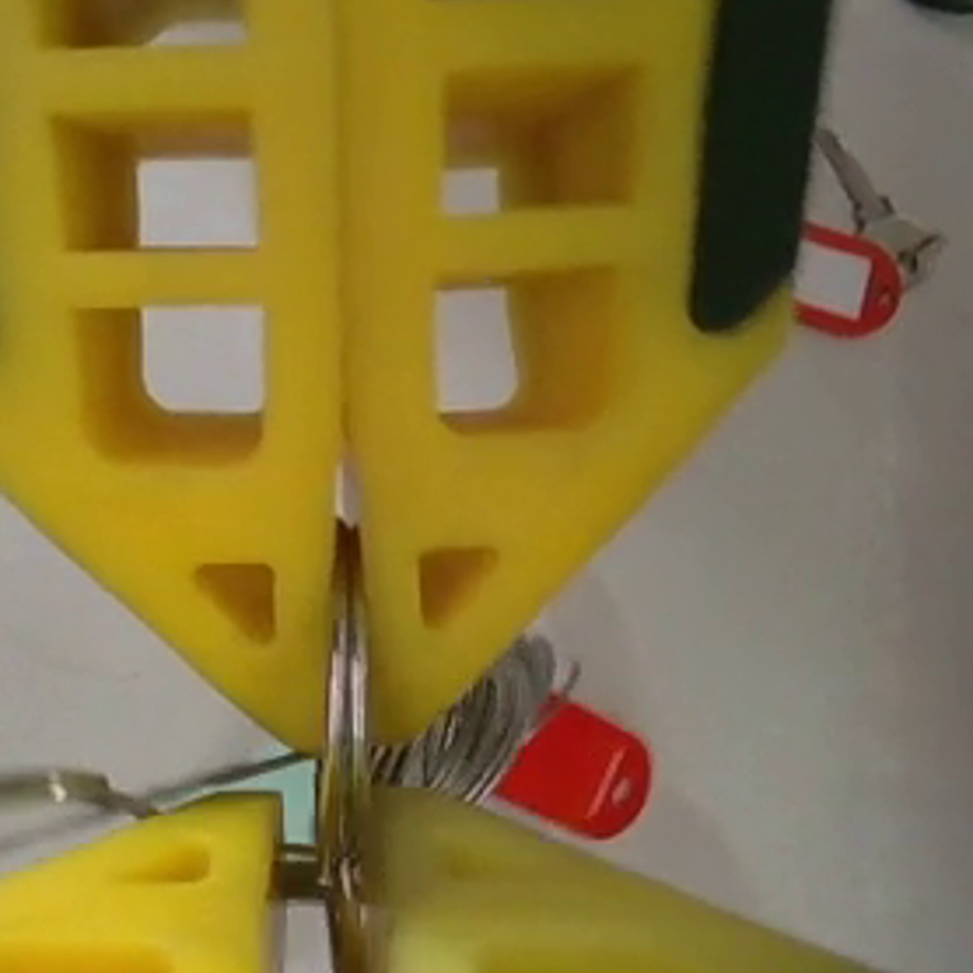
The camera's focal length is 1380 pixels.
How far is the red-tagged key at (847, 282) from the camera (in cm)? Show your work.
Real span ≈ 2.1 cm
Edge pixels: (835, 332), (858, 240)
Apparent span = sqrt((858 - 835)^2 + (332 - 240)^2) = 95 px
Distance = focal length * real span / apparent span = 1380 * 2.1 / 95 = 30.5 cm
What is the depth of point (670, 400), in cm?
7.8
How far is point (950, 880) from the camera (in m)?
0.273
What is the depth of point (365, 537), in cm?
8.0
